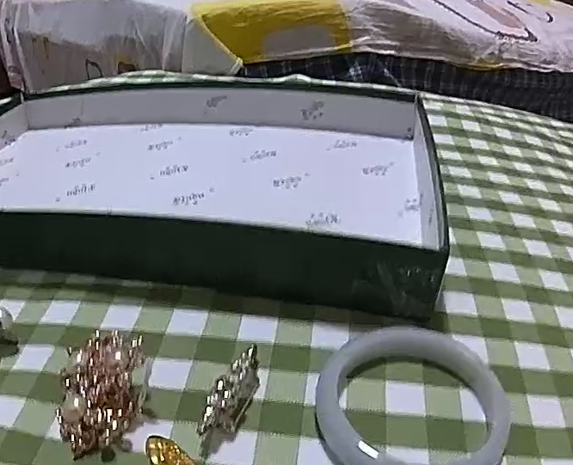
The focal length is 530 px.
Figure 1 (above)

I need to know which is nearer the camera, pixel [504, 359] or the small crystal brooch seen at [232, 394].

small crystal brooch seen at [232, 394]

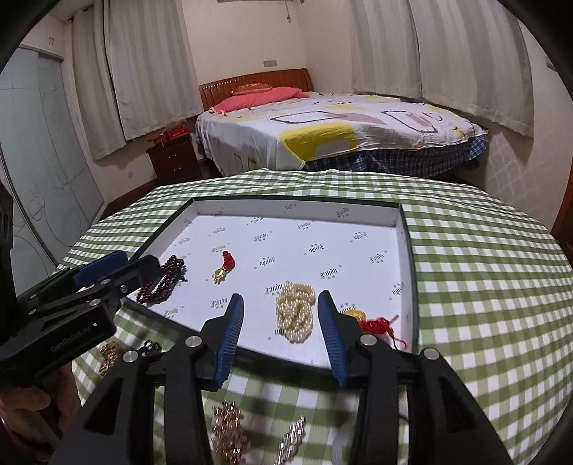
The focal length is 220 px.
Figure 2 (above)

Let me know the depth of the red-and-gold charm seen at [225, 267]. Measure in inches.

9.7

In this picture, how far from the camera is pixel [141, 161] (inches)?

77.0

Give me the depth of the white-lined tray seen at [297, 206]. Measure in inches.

11.7

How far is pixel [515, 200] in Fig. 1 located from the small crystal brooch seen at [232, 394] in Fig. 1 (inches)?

9.2

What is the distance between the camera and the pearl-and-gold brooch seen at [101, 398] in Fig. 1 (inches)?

6.1

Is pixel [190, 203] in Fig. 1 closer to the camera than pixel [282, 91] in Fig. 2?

yes

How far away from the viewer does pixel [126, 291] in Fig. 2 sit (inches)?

4.4

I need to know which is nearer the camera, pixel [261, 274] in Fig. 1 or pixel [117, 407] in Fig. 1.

pixel [117, 407] in Fig. 1

